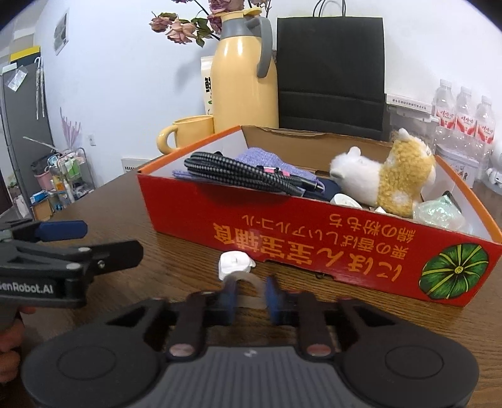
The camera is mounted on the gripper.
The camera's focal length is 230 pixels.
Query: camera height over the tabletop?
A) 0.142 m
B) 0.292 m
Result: A
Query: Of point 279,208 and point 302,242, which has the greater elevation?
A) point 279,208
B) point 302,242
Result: A
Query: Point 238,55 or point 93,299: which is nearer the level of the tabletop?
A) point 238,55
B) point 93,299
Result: B
